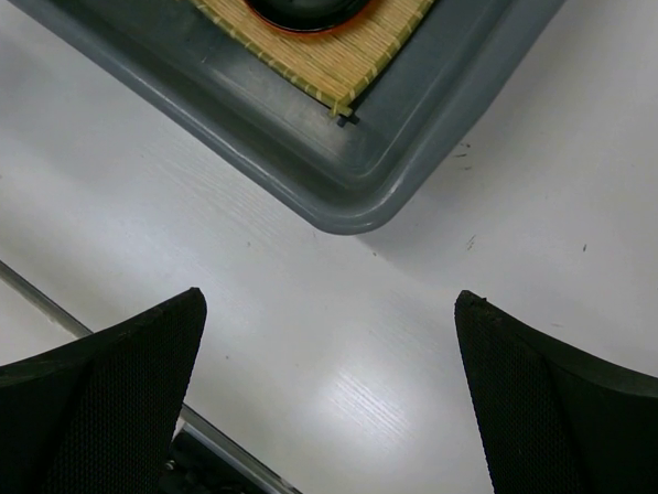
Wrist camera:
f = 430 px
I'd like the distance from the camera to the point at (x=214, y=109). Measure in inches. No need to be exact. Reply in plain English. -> Along the camera's viewing axis, the point at (x=214, y=109) is 15 in out.
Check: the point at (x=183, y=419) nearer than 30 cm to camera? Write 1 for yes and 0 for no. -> 0
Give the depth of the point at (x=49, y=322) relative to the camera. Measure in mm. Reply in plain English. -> In camera coordinates, the point at (x=49, y=322) has a depth of 510 mm.
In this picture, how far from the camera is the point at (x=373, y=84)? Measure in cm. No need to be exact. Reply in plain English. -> Along the camera's viewing axis, the point at (x=373, y=84) is 43 cm out.
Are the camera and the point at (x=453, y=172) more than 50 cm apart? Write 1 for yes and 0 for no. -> 0
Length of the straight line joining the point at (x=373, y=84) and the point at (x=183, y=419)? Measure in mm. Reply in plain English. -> Between the point at (x=373, y=84) and the point at (x=183, y=419), the distance is 420 mm.
